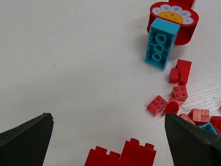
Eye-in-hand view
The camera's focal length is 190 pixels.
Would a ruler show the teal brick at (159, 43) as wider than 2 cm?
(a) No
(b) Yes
(b) Yes
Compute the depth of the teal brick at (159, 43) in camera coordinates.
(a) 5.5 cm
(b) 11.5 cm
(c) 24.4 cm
(c) 24.4 cm
